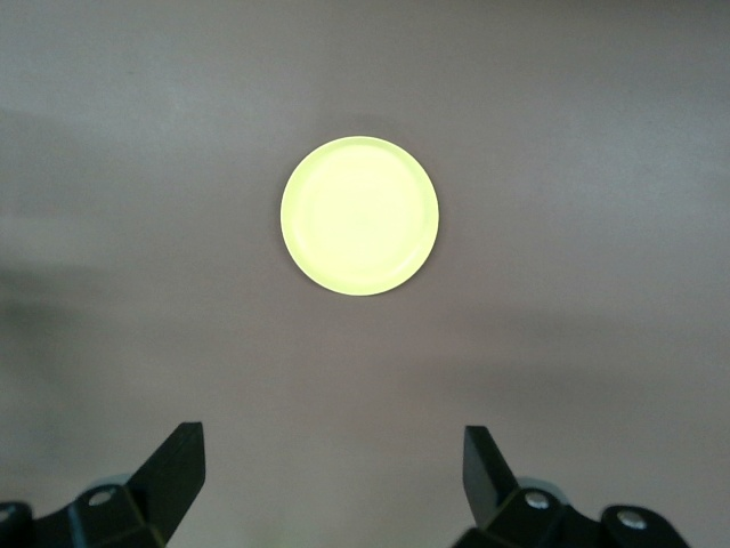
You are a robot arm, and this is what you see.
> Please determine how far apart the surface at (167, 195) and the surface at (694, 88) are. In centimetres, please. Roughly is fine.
Somewhere around 63 cm.
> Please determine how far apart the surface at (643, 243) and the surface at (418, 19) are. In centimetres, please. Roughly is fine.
Somewhere around 38 cm.
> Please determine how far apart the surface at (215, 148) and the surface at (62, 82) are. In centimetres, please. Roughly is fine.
Somewhere around 19 cm.
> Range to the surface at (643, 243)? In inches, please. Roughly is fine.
Roughly 21 in.
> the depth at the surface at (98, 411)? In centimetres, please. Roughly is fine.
It's roughly 58 cm from the lens.
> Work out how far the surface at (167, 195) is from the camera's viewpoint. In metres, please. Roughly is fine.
About 0.53 m from the camera.
